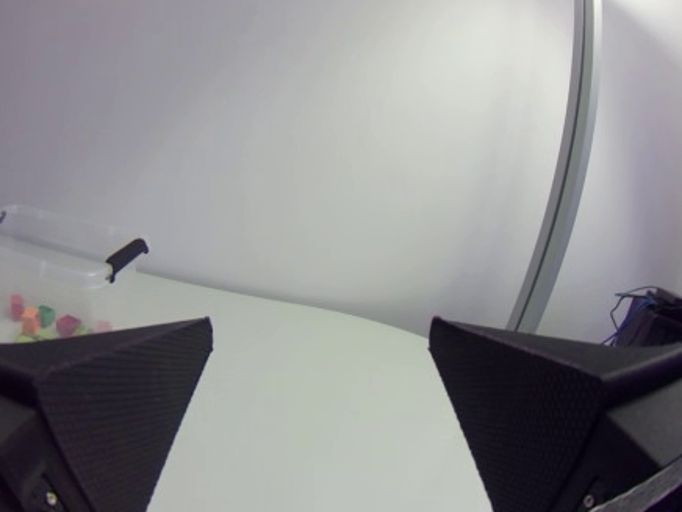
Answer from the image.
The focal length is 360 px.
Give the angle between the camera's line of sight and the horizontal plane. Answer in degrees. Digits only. 14
